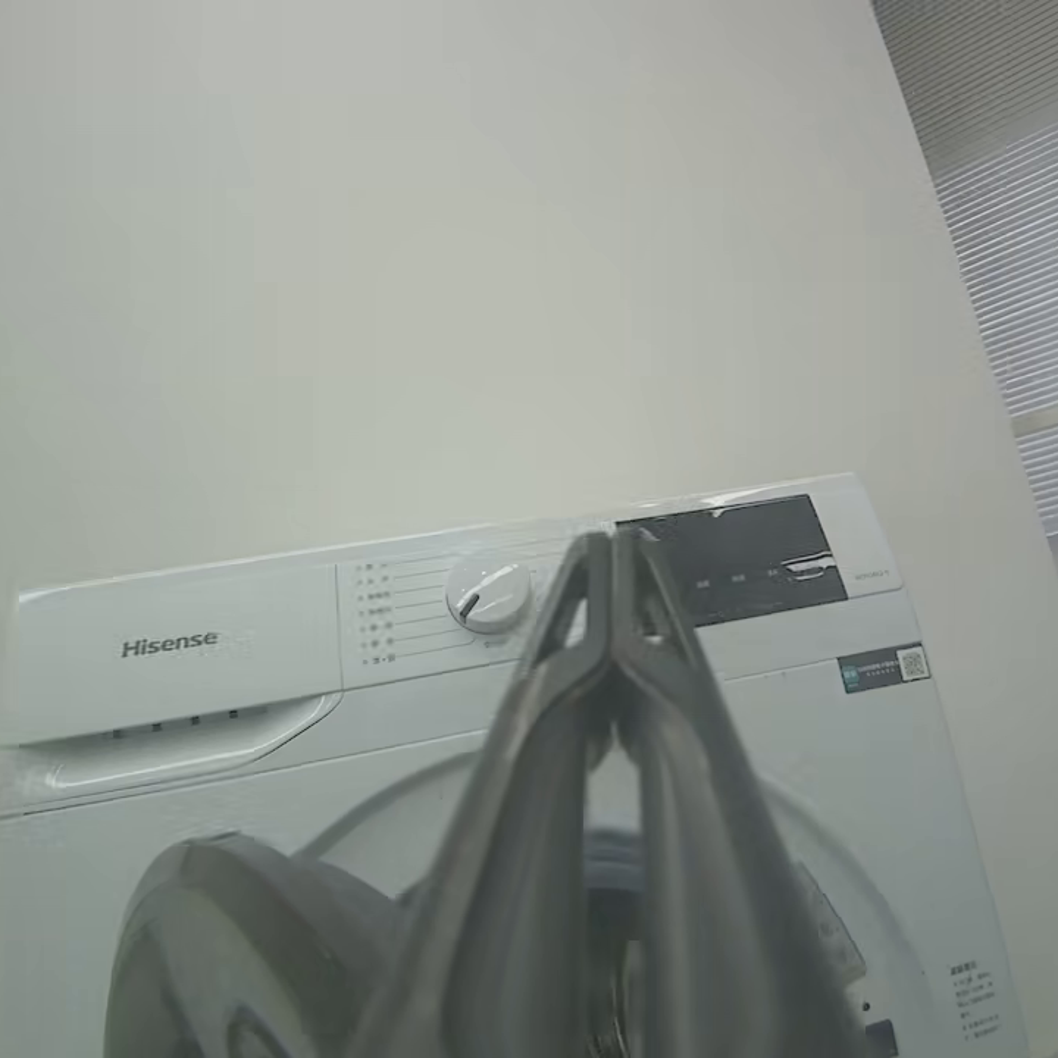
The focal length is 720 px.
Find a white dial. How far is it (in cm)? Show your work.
Location: (490, 582)
Opposite edges: (488, 556), (488, 632)
Size in pixels = 632 − 556 = 76 px
Physical size ≈ 5.2 cm
Depth = focal length × physical size / size in pixels = 720 × 5.2 / 76 = 49.3 cm
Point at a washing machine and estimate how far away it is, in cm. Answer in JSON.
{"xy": [249, 710], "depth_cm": 44.1}
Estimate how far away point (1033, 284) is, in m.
1.84
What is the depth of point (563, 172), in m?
1.26
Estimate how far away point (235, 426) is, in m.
1.06
